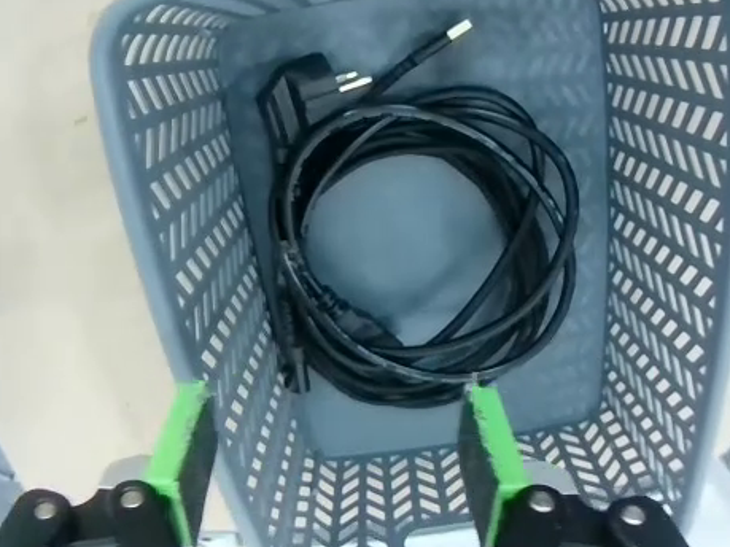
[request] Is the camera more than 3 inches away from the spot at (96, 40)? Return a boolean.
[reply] True
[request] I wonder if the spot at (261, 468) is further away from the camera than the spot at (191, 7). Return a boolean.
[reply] True
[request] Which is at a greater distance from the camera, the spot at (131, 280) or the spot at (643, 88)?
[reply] The spot at (131, 280).
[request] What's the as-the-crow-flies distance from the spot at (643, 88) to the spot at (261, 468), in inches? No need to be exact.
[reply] About 10 inches.
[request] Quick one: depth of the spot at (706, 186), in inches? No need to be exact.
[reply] About 8 inches.
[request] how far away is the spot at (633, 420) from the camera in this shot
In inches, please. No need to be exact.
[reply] About 12 inches.
